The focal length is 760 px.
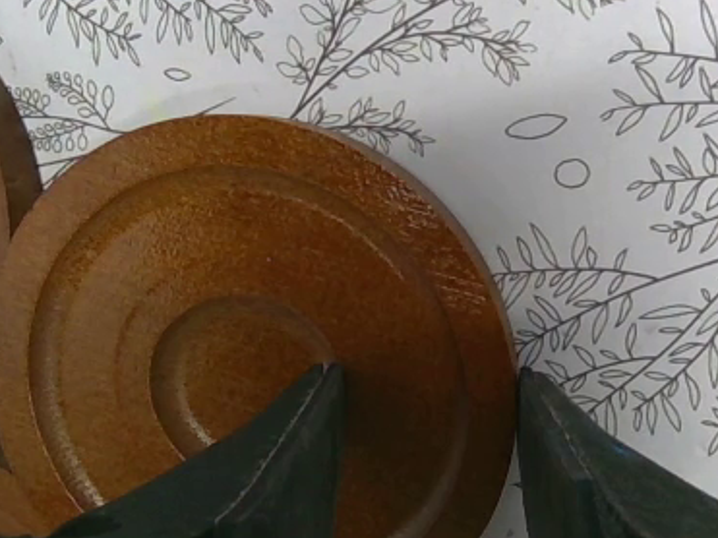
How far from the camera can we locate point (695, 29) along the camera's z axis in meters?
0.131

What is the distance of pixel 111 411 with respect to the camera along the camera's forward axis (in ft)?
0.539

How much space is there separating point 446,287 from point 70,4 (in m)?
0.102

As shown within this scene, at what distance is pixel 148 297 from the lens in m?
0.158

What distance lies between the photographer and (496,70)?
5.64 inches

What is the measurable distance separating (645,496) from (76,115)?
0.470 ft

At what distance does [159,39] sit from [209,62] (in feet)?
0.041

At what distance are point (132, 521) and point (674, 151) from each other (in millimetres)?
109

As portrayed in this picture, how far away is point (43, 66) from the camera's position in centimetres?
17.4

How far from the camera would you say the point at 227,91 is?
16.1 cm

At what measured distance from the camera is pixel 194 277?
0.155 m

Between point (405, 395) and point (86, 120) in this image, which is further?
point (86, 120)

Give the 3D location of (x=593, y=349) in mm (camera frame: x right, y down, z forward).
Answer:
(46, 16, 144)

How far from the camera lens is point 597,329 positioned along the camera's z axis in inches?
5.63

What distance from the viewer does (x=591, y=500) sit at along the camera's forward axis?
80 mm

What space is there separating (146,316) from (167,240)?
0.055 ft

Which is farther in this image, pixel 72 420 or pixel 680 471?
pixel 72 420

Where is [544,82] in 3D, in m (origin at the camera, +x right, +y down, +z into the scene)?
(0.035, -0.035, 0.141)

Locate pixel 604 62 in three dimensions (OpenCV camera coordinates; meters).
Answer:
(0.045, -0.038, 0.137)

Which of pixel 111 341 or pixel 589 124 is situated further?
pixel 111 341

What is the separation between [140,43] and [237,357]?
6.9cm
